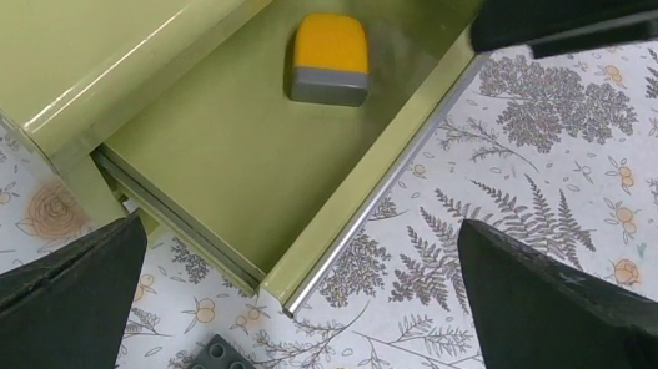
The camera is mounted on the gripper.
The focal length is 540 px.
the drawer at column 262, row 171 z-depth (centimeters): 29.2
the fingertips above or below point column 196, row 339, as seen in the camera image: above
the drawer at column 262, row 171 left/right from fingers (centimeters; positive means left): 2.2
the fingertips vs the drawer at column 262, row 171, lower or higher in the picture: lower
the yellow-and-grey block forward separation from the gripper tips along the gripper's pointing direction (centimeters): 15.3
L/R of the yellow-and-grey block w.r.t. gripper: right
